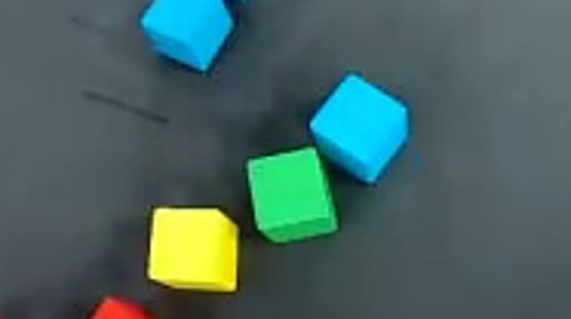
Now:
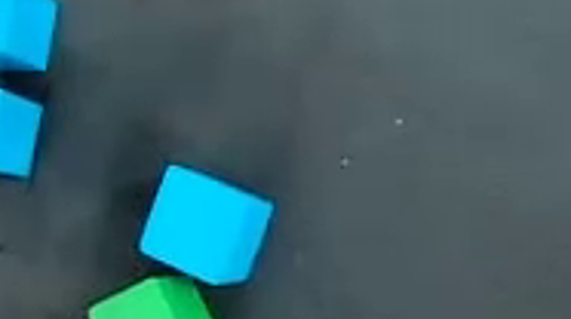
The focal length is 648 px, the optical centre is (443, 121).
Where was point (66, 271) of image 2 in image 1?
[222, 147]
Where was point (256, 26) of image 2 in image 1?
[421, 14]
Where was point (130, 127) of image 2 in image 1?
[300, 57]
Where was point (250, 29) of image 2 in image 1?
[416, 15]
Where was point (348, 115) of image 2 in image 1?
[477, 89]
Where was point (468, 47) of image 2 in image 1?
out of view
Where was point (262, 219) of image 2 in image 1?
[400, 140]
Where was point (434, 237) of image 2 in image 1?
[521, 188]
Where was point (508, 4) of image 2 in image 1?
out of view
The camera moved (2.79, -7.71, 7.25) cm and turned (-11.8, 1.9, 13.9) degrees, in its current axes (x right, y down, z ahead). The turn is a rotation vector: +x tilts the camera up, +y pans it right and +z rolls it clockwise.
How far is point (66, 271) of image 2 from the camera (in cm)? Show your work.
Same point in image 1: (222, 147)
Lens distortion: too large to triangulate
Depth ≈ 21.4 cm
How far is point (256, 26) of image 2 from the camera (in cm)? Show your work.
Same point in image 1: (421, 14)
Lens distortion: too large to triangulate
Depth ≈ 23.2 cm
